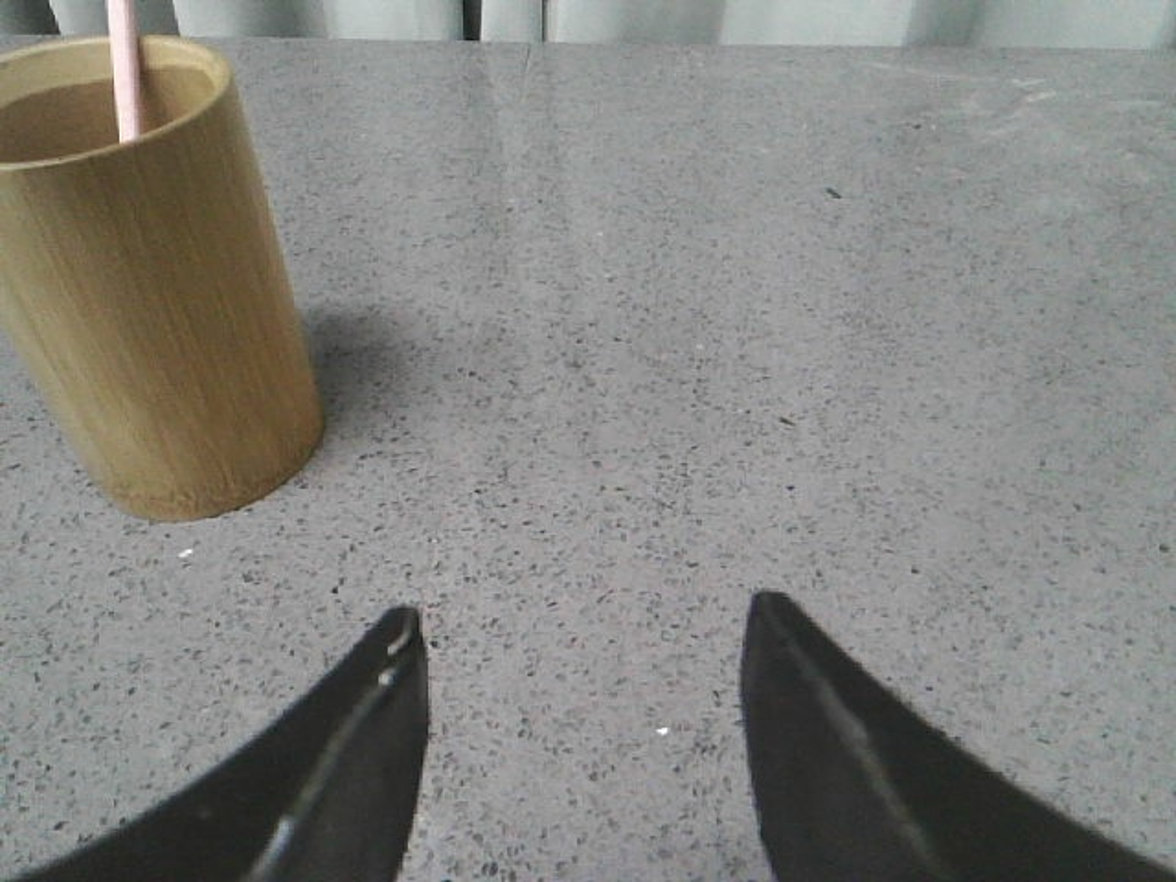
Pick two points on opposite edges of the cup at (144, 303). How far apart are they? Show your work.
Physical size ≈ 14.8 cm
Edges: (75, 40), (201, 516)
Apparent size = √((201 - 75)² + (516 - 40)²) = 492 px
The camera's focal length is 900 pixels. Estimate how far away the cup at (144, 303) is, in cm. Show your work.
Depth = focal length · physical size / apparent size = 900 · 14.8 / 492 = 27.1 cm
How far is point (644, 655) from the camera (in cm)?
26.4
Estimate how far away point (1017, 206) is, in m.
0.447
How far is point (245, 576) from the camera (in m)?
0.284
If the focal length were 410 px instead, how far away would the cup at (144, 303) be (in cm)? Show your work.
Depth = focal length · physical size / apparent size = 410 · 14.8 / 492 = 12.3 cm
